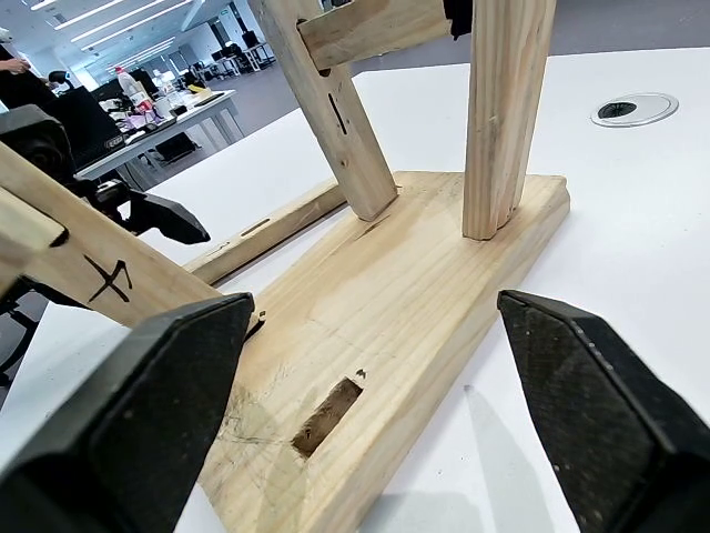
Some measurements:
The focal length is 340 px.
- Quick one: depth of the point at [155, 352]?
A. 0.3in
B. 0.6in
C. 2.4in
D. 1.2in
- C. 2.4in
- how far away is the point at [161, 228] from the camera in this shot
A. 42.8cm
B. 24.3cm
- B. 24.3cm
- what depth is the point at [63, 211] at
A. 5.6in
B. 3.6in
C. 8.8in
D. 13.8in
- A. 5.6in
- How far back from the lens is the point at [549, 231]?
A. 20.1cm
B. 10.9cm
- A. 20.1cm
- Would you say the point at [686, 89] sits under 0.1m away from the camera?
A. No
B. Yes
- A. No
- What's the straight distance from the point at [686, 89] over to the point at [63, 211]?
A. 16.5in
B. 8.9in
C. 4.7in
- A. 16.5in
